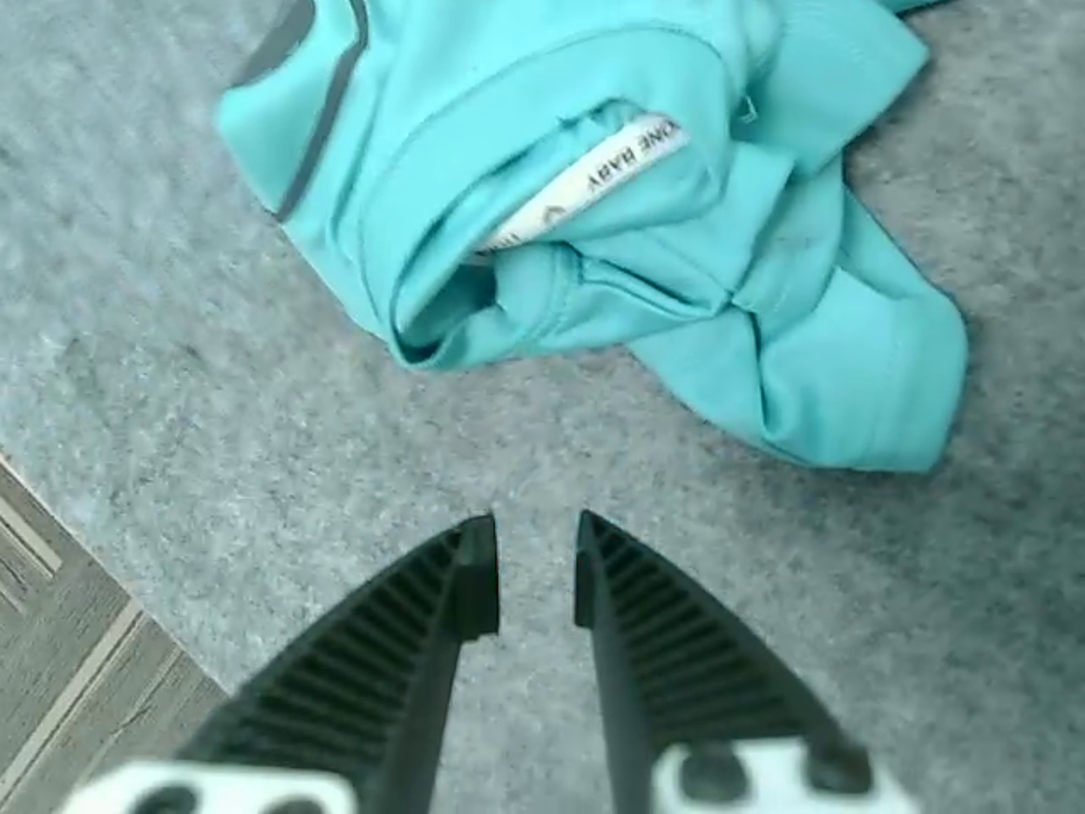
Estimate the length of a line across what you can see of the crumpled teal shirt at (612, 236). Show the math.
True span ~ 16.3 cm
Edges: (289, 236), (889, 236)
Span in the image = 889 - 289 = 600 px
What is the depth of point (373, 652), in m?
0.098
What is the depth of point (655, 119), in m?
0.169
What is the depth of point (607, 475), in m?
0.222
